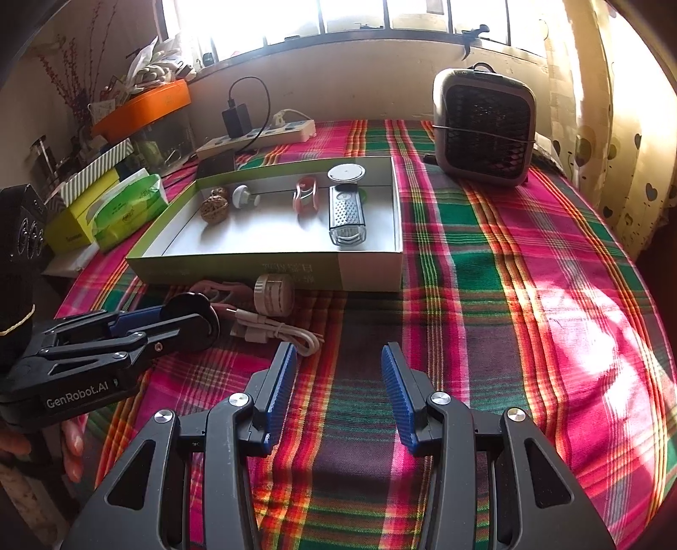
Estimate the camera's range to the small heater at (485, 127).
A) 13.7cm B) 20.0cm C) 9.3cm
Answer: B
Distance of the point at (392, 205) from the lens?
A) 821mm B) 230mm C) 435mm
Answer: B
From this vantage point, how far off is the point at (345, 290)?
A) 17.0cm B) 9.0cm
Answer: A
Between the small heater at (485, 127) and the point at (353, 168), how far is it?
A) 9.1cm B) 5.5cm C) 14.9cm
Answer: C
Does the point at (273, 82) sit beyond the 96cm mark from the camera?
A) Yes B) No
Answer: B
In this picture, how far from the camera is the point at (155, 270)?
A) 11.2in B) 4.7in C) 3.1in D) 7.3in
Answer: D
